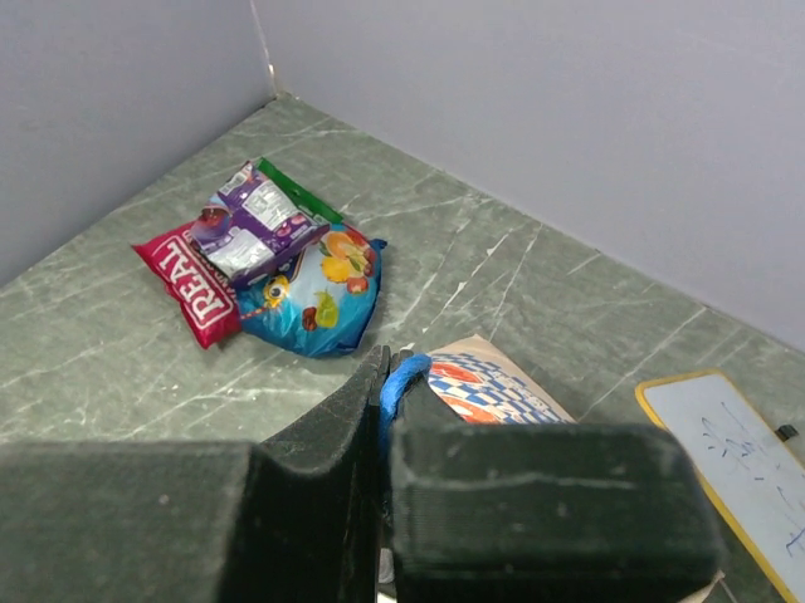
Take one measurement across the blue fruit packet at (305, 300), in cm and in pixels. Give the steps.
Real size ≈ 17.3 cm
Edge pixels: (284, 347), (340, 224)
Size in pixels = √((340 − 284)² + (347 − 224)²) = 135 px
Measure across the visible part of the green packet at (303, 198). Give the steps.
Real size ≈ 13.6 cm
Edge pixels: (256, 163), (336, 223)
Size in pixels = √((336 − 256)² + (223 − 163)²) = 100 px
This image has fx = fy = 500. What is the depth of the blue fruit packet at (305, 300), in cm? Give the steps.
Distance = focal length × real size ÷ size in pixels = 500 × 17.3 ÷ 135 = 64.1 cm
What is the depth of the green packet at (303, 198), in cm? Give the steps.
Distance = focal length × real size ÷ size in pixels = 500 × 13.6 ÷ 100 = 68.0 cm
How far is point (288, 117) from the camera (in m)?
0.863
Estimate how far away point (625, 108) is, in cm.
54.3
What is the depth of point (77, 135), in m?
0.682
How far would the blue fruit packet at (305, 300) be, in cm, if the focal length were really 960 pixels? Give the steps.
Distance = focal length × real size ÷ size in pixels = 960 × 17.3 ÷ 135 = 123.0 cm
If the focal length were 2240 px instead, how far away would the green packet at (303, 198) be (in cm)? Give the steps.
Distance = focal length × real size ÷ size in pixels = 2240 × 13.6 ÷ 100 = 304.6 cm
